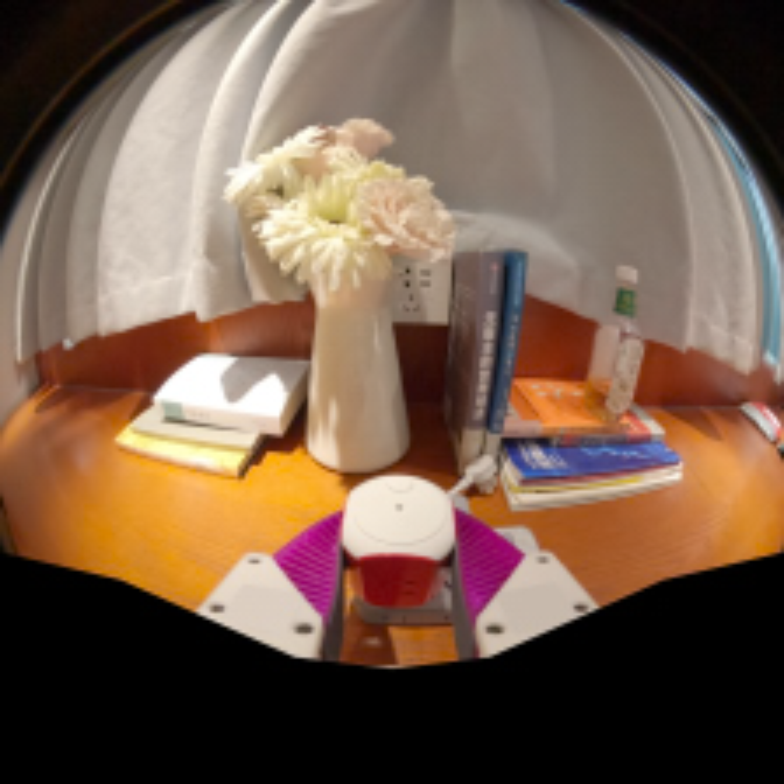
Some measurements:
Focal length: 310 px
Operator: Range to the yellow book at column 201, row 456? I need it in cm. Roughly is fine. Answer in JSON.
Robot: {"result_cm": 34}
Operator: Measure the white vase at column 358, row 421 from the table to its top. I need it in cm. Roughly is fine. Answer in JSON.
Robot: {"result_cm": 20}
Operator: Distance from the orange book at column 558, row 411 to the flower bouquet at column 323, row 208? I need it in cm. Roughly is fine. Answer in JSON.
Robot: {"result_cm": 37}
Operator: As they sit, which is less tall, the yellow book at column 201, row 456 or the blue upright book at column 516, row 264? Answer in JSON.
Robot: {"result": "yellow book"}
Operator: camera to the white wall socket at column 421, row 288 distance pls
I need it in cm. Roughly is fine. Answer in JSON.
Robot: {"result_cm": 39}
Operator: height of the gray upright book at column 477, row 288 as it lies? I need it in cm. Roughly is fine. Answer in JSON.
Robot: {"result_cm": 24}
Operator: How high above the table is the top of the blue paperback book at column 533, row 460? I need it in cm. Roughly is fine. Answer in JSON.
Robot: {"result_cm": 3}
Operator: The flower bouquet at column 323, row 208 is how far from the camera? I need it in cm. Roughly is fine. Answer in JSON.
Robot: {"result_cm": 20}
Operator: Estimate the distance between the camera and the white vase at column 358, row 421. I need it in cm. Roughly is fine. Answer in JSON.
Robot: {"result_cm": 33}
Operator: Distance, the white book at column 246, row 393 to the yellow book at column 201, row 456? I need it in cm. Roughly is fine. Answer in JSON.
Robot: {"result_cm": 11}
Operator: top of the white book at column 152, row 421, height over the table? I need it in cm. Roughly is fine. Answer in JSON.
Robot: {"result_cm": 3}
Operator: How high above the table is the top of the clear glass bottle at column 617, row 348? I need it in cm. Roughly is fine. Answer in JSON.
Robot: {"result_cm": 25}
